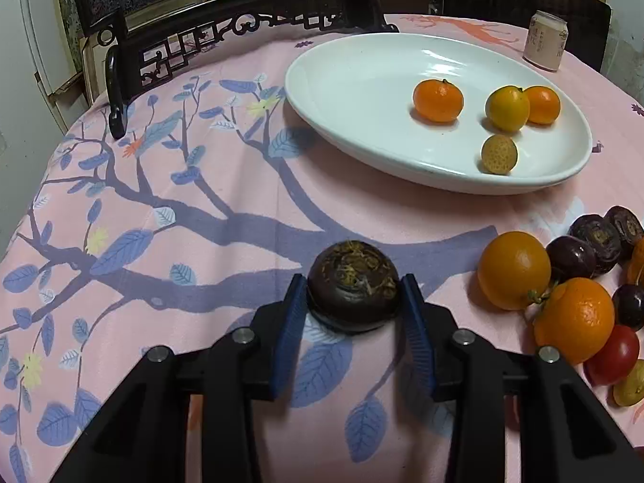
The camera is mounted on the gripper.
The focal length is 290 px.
Question: What width must the gripper clear to close on the dark round fruit @ (353, 292) (centimeters)? Round it. Don't use digits.
Answer: four centimetres

Question: depth of the dark round fruit @ (353, 292)
Measure in centimeters. Round it. Don't use digits.
Answer: eleven centimetres

Question: How far from the camera would you say the white plate is (centimeters)? Round it. Don't use digits.
Answer: twenty-five centimetres

